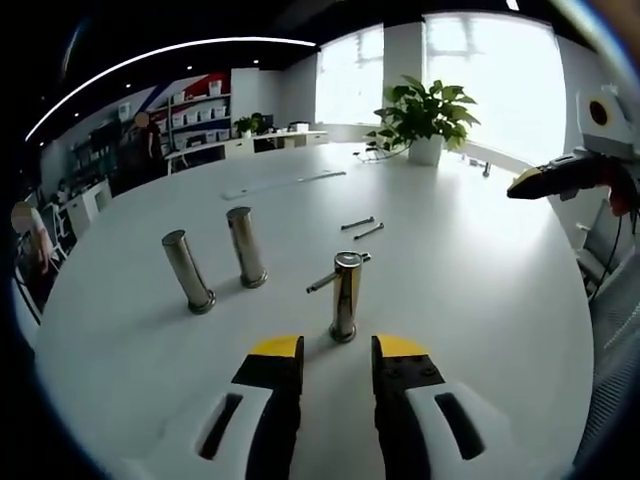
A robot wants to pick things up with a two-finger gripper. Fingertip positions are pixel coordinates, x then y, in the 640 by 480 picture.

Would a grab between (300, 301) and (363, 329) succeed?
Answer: Yes

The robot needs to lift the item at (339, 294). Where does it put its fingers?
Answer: [[331, 285], [357, 318]]

